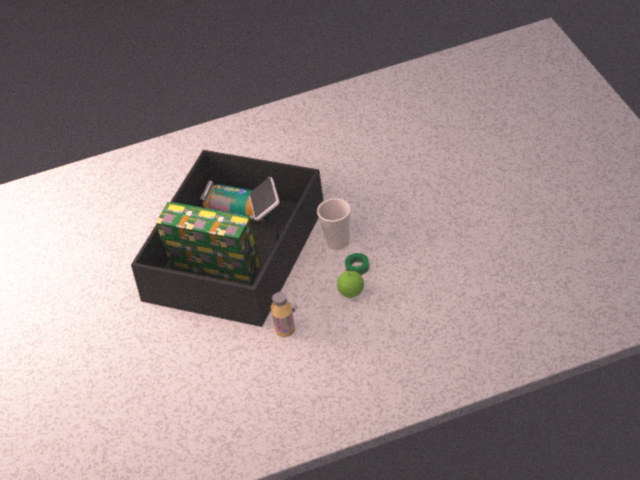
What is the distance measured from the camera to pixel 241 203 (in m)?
3.262

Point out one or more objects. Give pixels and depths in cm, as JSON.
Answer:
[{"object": "bottle", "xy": [282, 315], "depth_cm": 298.9}, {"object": "phone", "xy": [264, 198], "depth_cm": 318.5}]

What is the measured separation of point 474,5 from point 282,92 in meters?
0.839

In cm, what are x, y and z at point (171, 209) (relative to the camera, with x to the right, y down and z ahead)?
(-33.2, -6.8, 311.4)

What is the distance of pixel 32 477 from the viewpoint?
9.299 ft

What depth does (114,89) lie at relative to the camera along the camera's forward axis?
200.17 inches

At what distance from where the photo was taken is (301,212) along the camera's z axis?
10.420 feet

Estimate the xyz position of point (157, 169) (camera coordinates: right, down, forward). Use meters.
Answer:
(-0.407, -0.177, 3.486)

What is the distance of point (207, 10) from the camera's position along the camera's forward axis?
5.385m

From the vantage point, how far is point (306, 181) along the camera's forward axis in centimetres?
327.3

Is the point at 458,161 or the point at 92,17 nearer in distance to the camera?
the point at 458,161

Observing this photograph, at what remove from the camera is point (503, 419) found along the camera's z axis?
12.564 feet

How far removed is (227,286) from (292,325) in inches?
6.51

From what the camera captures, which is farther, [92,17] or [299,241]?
[92,17]

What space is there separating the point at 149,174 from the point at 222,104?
1517 millimetres

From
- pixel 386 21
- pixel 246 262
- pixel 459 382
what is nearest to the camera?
pixel 459 382

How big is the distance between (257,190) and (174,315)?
359 mm

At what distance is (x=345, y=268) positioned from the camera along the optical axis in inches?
124.56
